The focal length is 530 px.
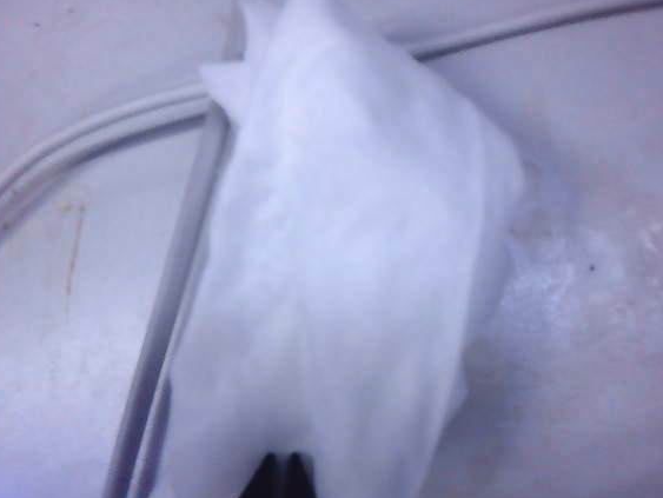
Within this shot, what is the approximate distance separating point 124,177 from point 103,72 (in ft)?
0.097

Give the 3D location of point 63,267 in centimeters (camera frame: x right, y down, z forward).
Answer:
(-6.6, 0.5, 13.2)

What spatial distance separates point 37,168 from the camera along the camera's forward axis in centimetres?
13.8

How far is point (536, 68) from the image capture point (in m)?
0.115

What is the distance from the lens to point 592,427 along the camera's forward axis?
10.1 centimetres

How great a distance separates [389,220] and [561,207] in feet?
0.131

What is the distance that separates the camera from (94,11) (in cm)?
14.3

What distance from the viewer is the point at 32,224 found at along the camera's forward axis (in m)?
0.136

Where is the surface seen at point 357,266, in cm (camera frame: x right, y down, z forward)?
(0.5, 0.3, 9.5)

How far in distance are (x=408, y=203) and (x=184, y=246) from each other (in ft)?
0.193

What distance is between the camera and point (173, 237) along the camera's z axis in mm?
127

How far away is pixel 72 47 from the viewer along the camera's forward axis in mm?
143

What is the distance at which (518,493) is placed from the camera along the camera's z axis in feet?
0.335

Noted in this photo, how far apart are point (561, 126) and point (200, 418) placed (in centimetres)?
9.6

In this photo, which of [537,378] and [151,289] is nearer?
[537,378]

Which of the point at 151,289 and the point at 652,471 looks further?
the point at 151,289

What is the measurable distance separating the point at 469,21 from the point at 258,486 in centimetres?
10.4

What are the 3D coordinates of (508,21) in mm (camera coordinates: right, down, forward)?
(38, -49, 118)

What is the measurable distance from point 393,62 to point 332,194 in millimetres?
27

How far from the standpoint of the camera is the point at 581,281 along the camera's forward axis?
10.6 centimetres

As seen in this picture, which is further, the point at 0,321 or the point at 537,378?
the point at 0,321
